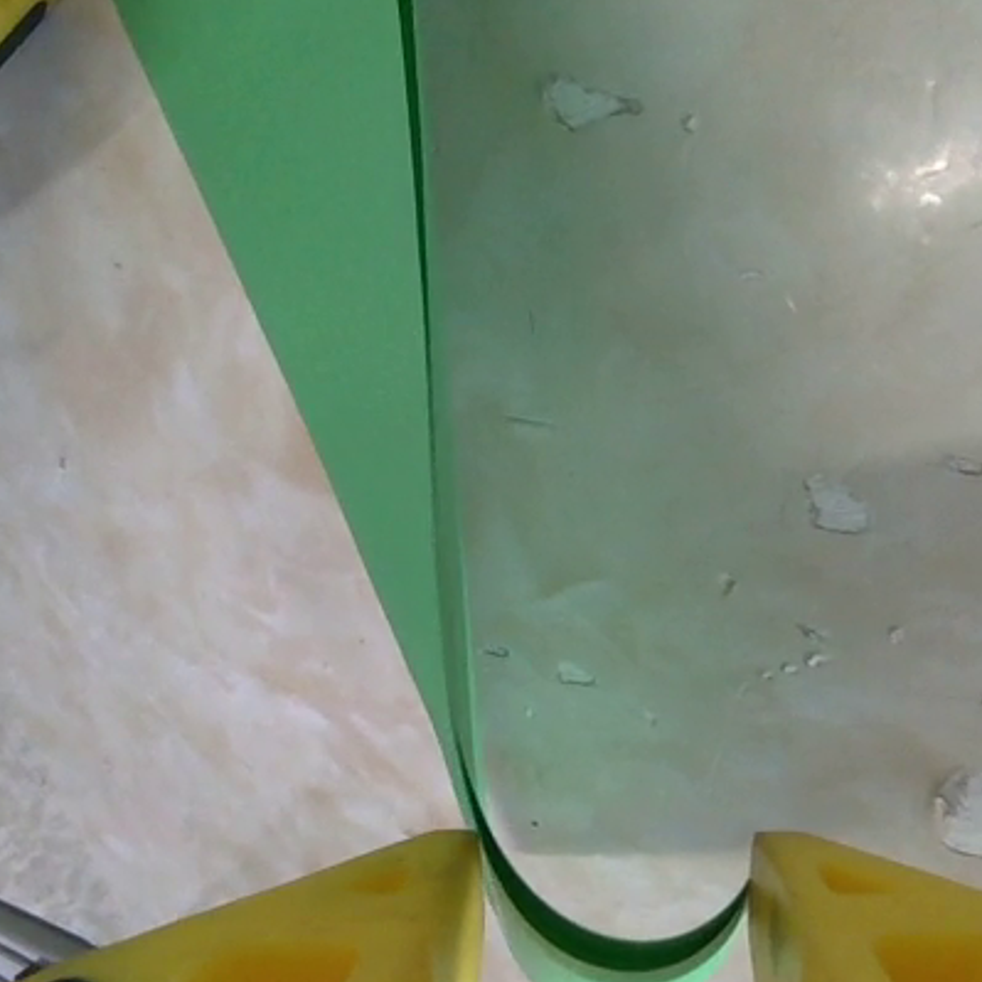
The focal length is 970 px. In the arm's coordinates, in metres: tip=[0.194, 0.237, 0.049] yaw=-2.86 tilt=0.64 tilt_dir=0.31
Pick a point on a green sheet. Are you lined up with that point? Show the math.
Green sheet: pixel (274, 33)
Where the gripper would land if lowered vertically: (808, 674)
Error right in the image: about -0.089 m
Error up in the image: about 0.073 m
Image right, in the arm's axes = (cos(yaw), sin(yaw)) = (cos(-2.86), sin(-2.86)) = (-0.961, -0.278)
Image up, in the arm's axes = (-sin(yaw), cos(yaw)) = (0.278, -0.961)
Move = error right * image right + error up * image up = -0.089 * (-0.961, -0.278) + 0.073 * (0.278, -0.961) = (0.106, -0.045) m
Goal = tip + move = (0.194, 0.237) + (0.106, -0.045) = (0.300, 0.192) m
Length of the move = sqrt(0.106^2 + (-0.045)^2) = 0.115 m
Lined up (within 0.02 m)? 0.115 >= 0.02, so no
